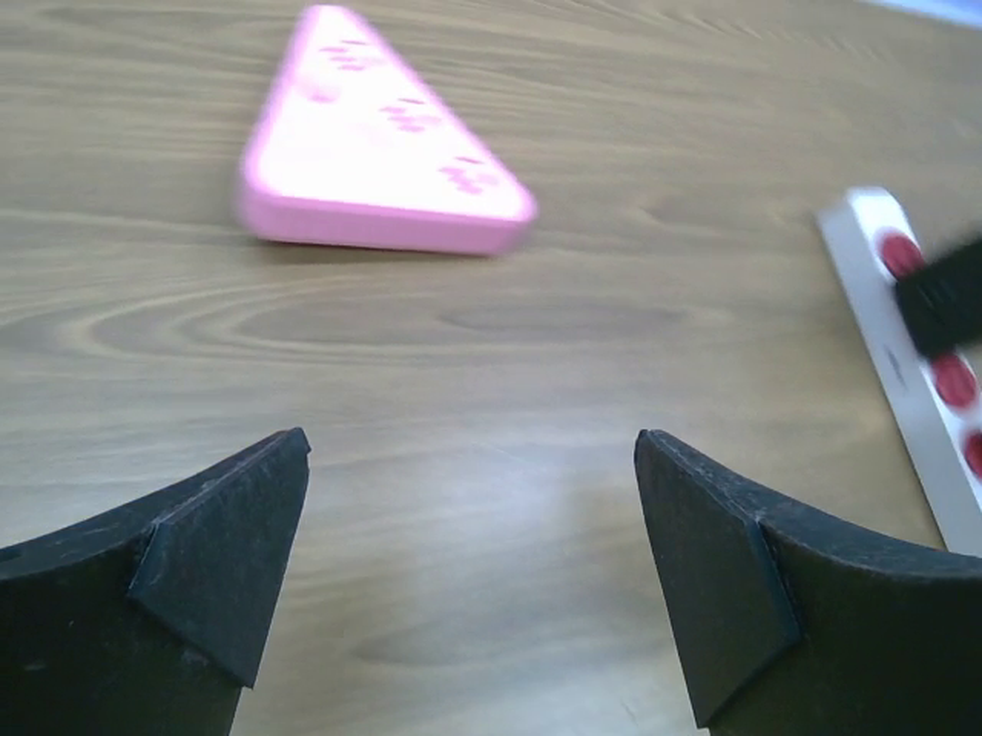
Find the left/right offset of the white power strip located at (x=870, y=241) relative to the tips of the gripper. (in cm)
right by 24.9 cm
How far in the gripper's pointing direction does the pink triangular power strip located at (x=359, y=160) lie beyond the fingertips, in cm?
around 16.3 cm
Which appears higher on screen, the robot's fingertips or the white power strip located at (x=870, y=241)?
the white power strip located at (x=870, y=241)
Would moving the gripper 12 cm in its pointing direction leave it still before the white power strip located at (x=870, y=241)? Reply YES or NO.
YES
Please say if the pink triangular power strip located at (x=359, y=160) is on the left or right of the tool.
left
